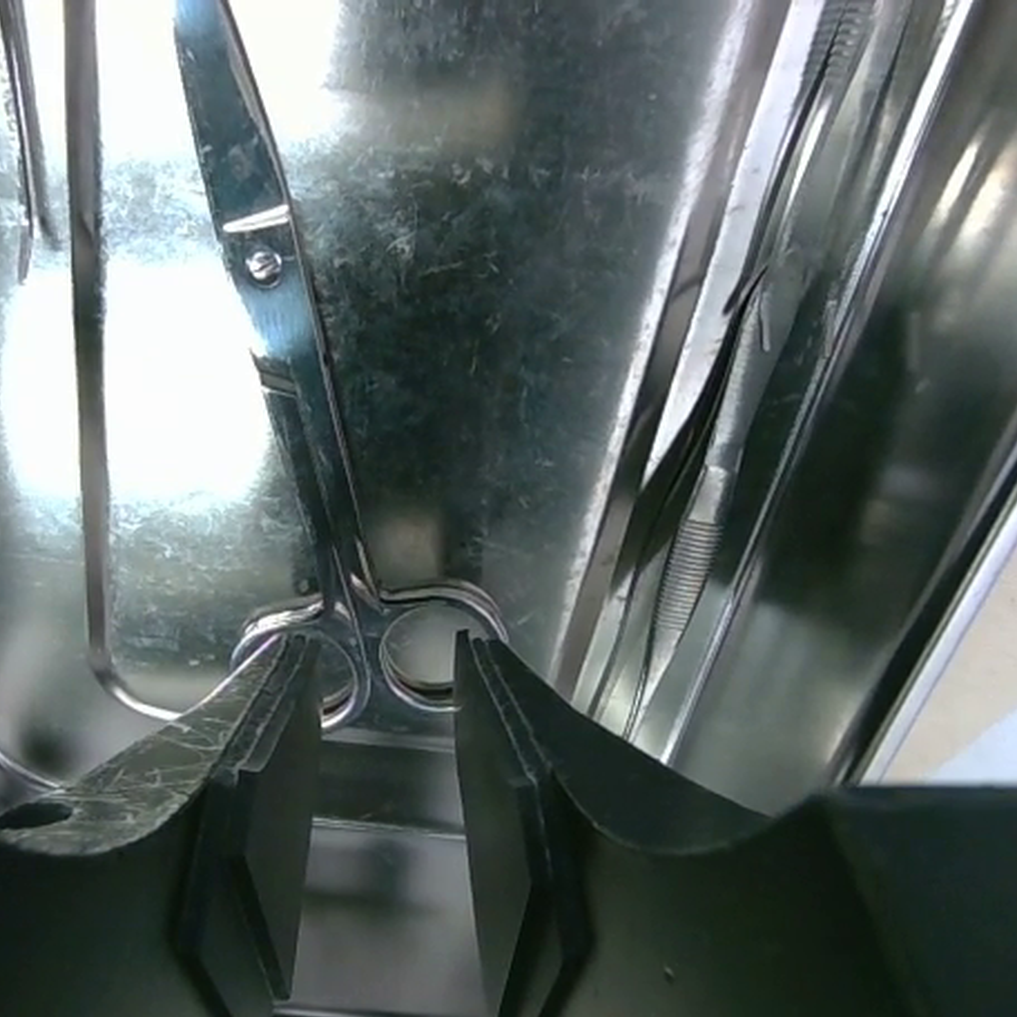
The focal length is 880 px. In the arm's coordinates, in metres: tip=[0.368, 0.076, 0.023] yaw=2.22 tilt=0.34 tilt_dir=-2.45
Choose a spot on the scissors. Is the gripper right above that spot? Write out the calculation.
Scissors: pixel (250, 201)
Going straight down, the gripper lands at: (372, 599)
Error right in the image ≈ -0.017 m
Error up in the image ≈ 0.068 m
Image right, in the arm's axes = (cos(yaw), sin(yaw)) = (cos(2.22), sin(2.22)) = (-0.605, 0.797)
Image up, in the arm's axes = (-sin(yaw), cos(yaw)) = (-0.797, -0.605)
Move = error right * image right + error up * image up = -0.017 * (-0.605, 0.797) + 0.068 * (-0.797, -0.605) = (-0.044, -0.055) m
Target = tip + move = (0.368, 0.076) + (-0.044, -0.055) = (0.324, 0.021) m
Distance to move = sqrt((-0.044)^2 + (-0.055)^2) = 0.070 m
Lined up (within 0.02 m)? 0.070 >= 0.02, so no
